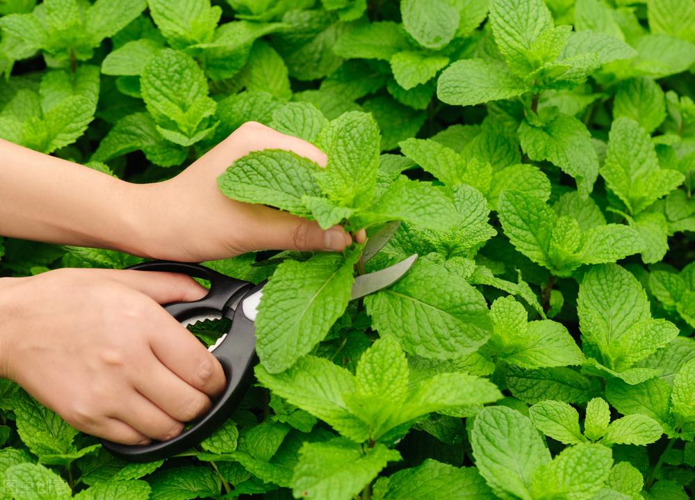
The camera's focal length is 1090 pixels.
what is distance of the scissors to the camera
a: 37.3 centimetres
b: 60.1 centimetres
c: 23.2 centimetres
b
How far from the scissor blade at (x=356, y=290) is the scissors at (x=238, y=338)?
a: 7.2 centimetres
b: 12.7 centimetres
a
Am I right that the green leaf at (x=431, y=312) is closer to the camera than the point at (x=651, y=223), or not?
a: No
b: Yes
b
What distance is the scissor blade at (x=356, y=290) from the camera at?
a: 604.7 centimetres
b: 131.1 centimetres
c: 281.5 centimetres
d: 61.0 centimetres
d
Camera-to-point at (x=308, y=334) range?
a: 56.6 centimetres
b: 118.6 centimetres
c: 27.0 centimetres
a
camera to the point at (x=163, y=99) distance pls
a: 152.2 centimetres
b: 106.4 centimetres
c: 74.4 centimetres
c
